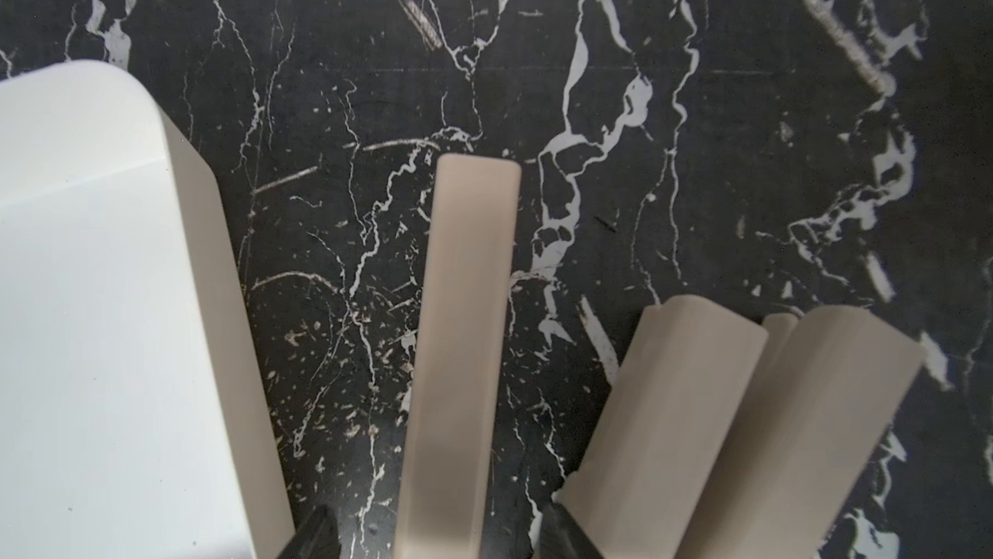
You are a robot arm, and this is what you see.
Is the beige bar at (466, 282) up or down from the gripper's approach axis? up
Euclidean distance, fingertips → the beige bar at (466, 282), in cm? 6.2 centimeters
